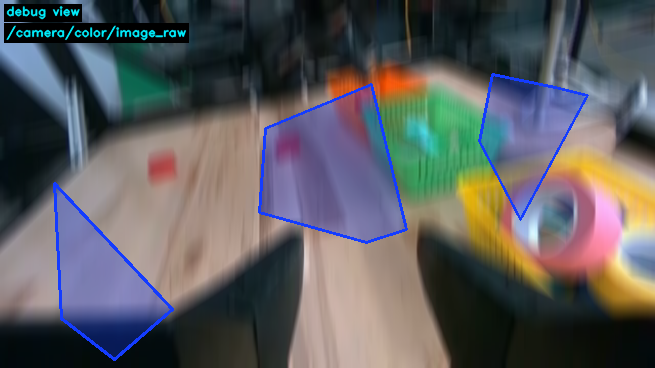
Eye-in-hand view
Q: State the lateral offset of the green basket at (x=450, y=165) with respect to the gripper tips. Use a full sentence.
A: To be in line with the green basket at (x=450, y=165), the fingertips should slide 0.102 meters to the right.
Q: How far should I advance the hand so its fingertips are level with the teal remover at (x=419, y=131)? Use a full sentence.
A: The approach-axis offset between the TCP and the teal remover at (x=419, y=131) is 0.280 meters.
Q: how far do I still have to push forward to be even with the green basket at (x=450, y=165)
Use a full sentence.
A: Moving straight along its axis, the tool tip reaches the level of the green basket at (x=450, y=165) after 0.213 meters.
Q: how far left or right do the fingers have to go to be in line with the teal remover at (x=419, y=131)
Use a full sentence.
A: To be in line with the teal remover at (x=419, y=131), the fingertips should slide 0.085 meters to the right.
